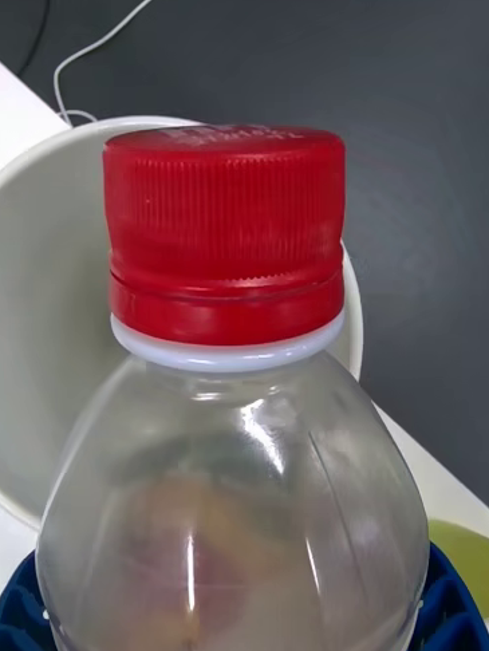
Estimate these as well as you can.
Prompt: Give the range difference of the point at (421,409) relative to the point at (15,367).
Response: about 88.3 cm

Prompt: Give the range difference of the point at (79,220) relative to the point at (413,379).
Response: about -87.6 cm

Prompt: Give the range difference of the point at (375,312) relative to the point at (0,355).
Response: about 92.2 cm

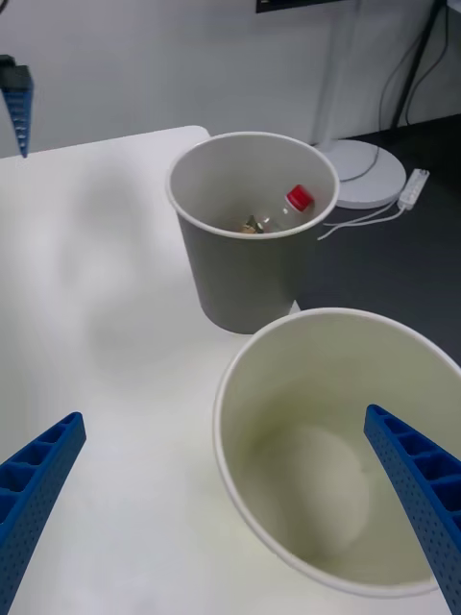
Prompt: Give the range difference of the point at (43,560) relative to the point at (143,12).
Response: about -102.9 cm

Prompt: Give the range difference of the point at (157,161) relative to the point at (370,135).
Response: about -144.1 cm

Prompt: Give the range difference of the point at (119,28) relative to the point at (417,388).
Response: about 111.8 cm

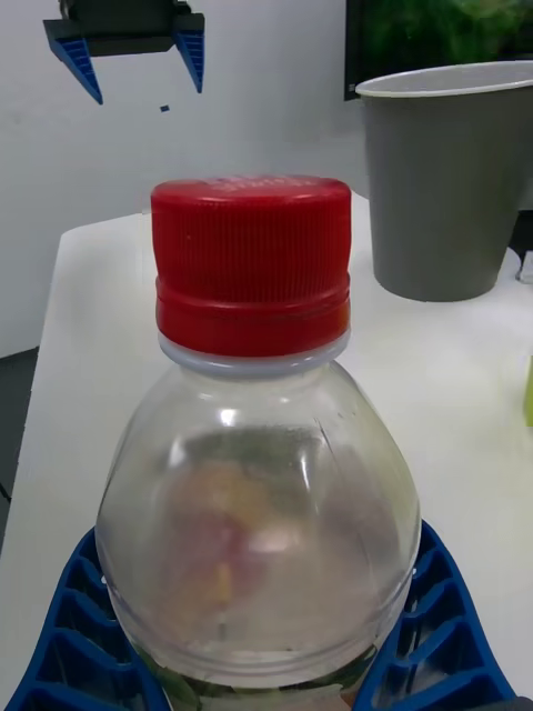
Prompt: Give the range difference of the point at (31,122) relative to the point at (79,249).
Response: about 67.7 cm

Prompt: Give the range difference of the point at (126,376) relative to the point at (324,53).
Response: about -121.5 cm

